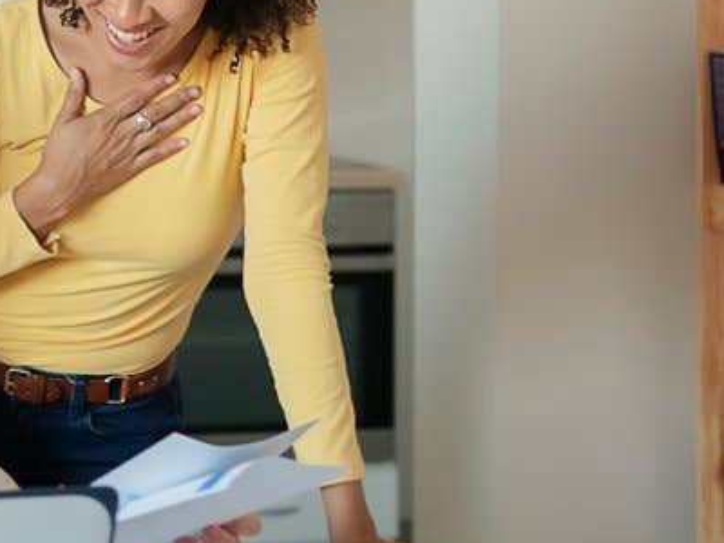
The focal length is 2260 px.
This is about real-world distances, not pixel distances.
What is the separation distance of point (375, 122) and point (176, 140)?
107 inches

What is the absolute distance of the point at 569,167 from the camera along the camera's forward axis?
3099mm

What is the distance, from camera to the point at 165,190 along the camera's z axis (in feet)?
7.49

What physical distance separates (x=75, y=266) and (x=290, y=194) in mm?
241

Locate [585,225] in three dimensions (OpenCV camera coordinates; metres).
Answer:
(0.30, -0.06, 3.12)

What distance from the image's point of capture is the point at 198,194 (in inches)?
90.1

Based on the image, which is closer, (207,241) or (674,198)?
(207,241)

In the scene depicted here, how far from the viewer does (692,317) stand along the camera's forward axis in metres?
3.21

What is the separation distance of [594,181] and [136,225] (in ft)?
3.26

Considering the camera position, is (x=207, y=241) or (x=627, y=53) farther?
(x=627, y=53)

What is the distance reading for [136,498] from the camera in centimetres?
176

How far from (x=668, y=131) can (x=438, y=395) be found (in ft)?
1.58

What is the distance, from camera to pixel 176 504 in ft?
5.60

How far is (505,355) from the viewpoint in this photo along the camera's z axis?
3097 mm

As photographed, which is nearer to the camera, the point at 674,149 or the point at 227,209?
the point at 227,209

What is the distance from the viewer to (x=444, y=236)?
3.17 m

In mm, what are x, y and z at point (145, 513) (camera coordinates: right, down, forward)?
(-164, 183, 1713)

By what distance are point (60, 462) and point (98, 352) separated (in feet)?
0.40

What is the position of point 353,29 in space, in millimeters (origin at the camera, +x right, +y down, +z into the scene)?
(-17, -530, 4964)

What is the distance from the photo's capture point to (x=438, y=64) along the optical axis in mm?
3175

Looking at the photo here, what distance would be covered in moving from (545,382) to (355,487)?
3.41 feet
